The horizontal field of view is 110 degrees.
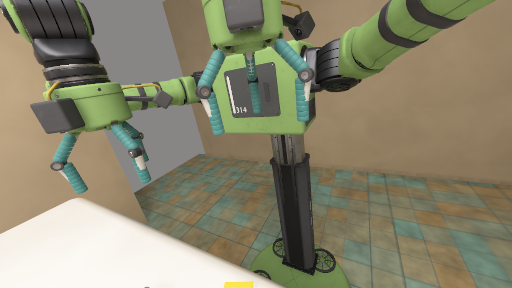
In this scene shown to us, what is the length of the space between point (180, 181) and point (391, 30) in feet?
9.001

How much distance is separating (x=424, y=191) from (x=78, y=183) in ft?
7.602

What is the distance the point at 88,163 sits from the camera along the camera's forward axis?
1445 mm

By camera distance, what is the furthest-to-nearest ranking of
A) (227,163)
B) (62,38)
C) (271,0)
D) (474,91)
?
(227,163)
(474,91)
(62,38)
(271,0)

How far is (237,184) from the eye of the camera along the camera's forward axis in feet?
7.484

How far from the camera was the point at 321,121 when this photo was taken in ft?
6.935

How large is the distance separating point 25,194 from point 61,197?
17.5 cm

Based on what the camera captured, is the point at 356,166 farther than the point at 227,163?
No

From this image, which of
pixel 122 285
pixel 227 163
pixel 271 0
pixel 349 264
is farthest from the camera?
pixel 227 163

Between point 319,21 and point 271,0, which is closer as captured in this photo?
point 271,0

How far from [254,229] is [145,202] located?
1497mm

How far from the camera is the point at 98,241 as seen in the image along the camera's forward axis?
543 mm

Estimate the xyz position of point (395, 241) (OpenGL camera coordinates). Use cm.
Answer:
(97.8, -68.3, -127.6)

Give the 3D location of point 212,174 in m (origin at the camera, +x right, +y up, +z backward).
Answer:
(-0.629, -0.441, -2.633)

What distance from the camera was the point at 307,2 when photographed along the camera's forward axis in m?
1.743

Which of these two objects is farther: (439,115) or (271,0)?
(439,115)

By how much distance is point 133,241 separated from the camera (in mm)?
521

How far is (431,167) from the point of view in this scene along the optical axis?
5.874 ft

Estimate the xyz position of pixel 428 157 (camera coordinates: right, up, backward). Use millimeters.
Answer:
(1677, -131, -1770)

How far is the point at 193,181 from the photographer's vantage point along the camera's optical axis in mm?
2531

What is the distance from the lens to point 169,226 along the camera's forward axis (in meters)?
1.777

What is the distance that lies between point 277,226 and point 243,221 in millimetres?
322

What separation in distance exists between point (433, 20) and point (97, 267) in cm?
80.7
